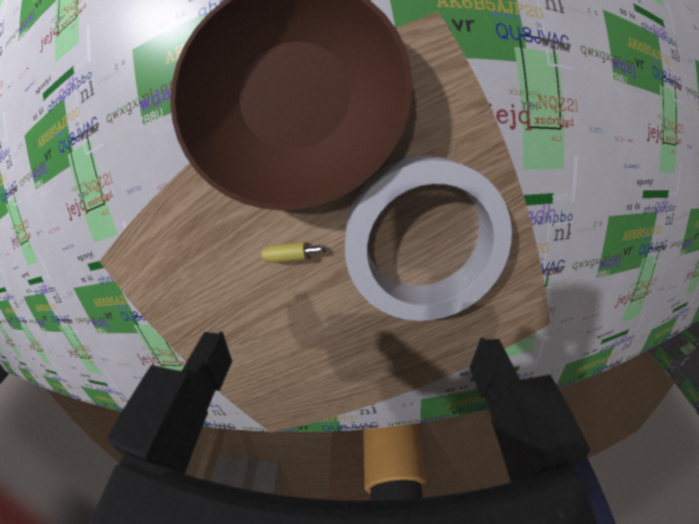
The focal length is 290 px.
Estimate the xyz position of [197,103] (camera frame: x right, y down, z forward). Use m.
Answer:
(-0.081, -0.085, 0.126)

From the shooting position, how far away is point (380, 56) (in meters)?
0.118

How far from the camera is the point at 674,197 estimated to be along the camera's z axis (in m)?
0.156

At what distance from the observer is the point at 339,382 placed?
0.245 m

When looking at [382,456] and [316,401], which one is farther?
[382,456]

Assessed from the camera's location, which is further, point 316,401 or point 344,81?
point 316,401

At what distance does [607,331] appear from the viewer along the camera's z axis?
227mm

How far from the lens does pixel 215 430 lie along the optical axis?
55.35 inches

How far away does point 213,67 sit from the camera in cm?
12.1

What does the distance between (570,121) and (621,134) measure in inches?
2.39

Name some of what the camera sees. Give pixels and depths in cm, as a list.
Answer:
- bowl (290,99): 14.2 cm
- plug (289,251): 17.6 cm

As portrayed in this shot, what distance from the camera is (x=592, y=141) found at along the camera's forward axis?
0.146 m

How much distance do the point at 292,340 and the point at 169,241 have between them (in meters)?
0.121

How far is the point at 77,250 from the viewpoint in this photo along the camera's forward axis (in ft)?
0.621

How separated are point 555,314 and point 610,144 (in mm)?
153

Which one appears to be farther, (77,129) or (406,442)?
(406,442)

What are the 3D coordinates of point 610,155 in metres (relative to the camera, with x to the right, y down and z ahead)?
(0.198, -0.081, 0.149)

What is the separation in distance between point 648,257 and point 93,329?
1.961ft
